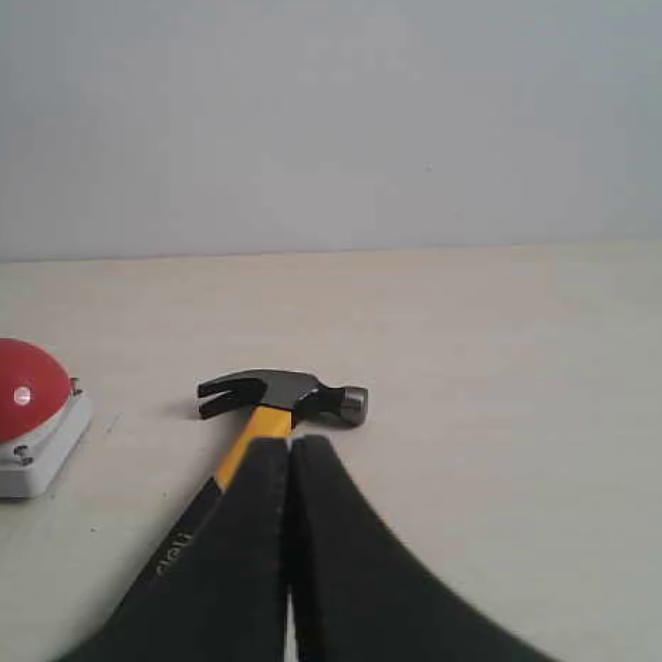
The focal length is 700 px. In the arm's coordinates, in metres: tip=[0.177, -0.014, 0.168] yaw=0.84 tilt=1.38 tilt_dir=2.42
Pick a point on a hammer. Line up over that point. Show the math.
Hammer: pixel (281, 395)
Spot straight below the gripper: below the image
Offset right in the image: about -0.009 m
Offset up in the image: about 0.263 m
Image right, in the arm's axes = (cos(yaw), sin(yaw)) = (cos(0.84), sin(0.84)) = (0.667, 0.745)
Image up, in the arm's axes = (-sin(yaw), cos(yaw)) = (-0.745, 0.667)
Move = offset right * image right + offset up * image up = -0.009 * (0.667, 0.745) + 0.263 * (-0.745, 0.667) = (-0.202, 0.169) m
New position = tip + move = (0.177, -0.014) + (-0.202, 0.169) = (-0.025, 0.155) m
Length of the move = sqrt((-0.202)^2 + 0.169^2) = 0.263 m
Already lined up (within 0.02 m)? 0.263 >= 0.02, so no
